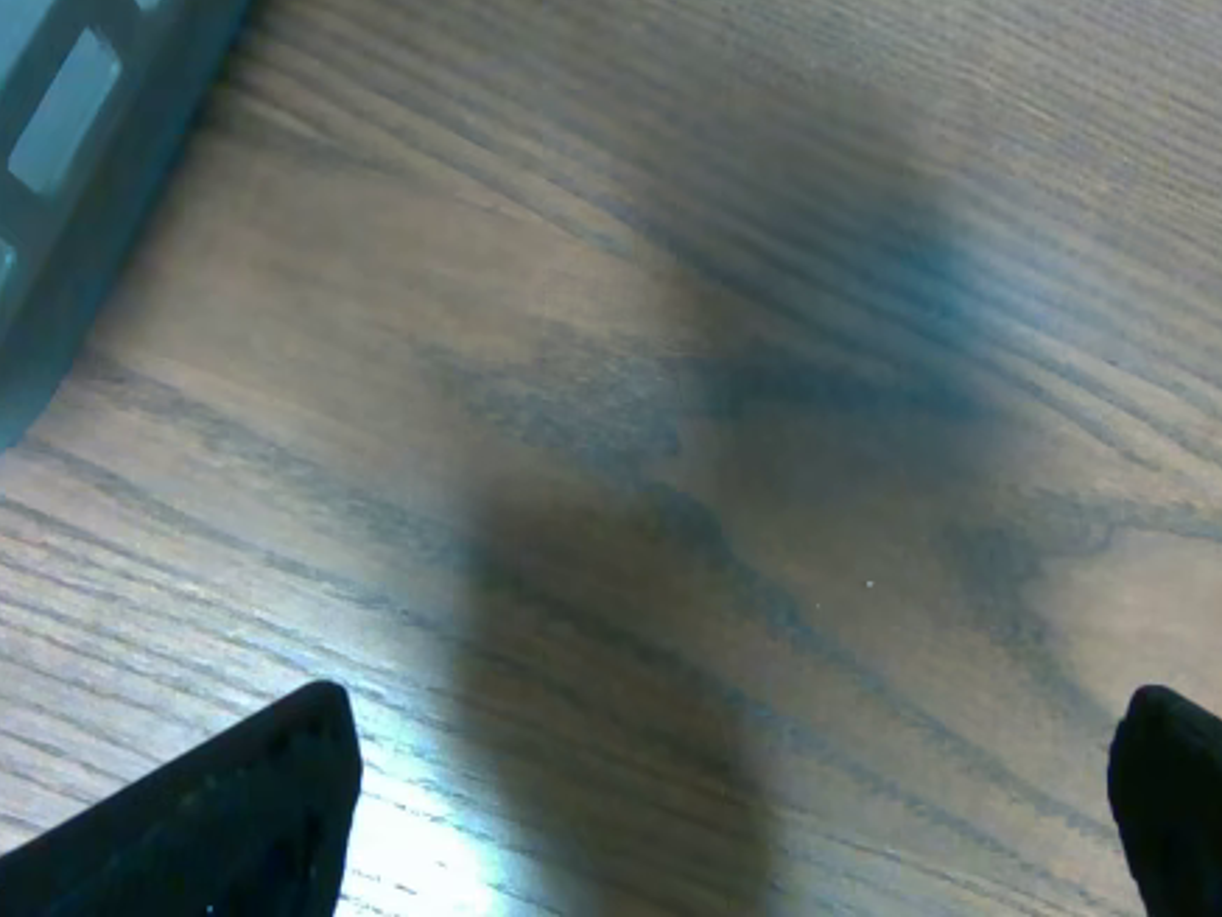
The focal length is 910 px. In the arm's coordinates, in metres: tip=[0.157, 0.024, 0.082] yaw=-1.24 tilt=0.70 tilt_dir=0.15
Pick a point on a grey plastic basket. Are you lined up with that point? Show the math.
Grey plastic basket: pixel (29, 23)
Spot straight below the gripper: (654, 685)
Offset right in the picture ≈ -0.098 m
Offset up in the picture ≈ 0.097 m
Picture right, in the arm's axes = (cos(yaw), sin(yaw)) = (cos(-1.24), sin(-1.24)) = (0.325, -0.946)
Picture up, in the arm's axes = (-sin(yaw), cos(yaw)) = (0.946, 0.325)
Move = offset right * picture right + offset up * picture up = -0.098 * (0.325, -0.946) + 0.097 * (0.946, 0.325) = (0.060, 0.124) m
Goal = tip + move = (0.157, 0.024) + (0.060, 0.124) = (0.217, 0.148) m
Distance to move = sqrt(0.060^2 + 0.124^2) = 0.138 m
Lined up (within 0.02 m)? 0.138 >= 0.02, so no
